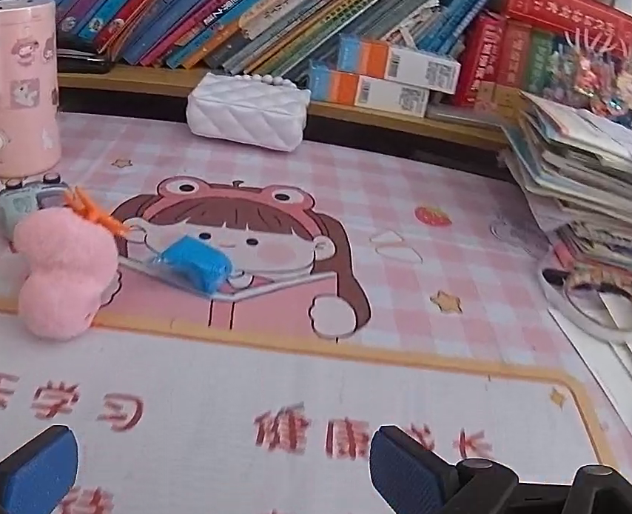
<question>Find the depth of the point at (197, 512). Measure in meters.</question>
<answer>0.230 meters.</answer>
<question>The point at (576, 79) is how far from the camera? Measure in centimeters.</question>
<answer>61.9 centimeters.</answer>
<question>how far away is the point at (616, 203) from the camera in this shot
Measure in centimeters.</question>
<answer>46.0 centimeters.</answer>
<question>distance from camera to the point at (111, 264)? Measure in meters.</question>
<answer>0.307 meters.</answer>
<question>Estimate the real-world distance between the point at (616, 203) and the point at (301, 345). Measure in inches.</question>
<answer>13.1 inches.</answer>
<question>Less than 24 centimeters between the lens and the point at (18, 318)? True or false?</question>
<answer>False.</answer>
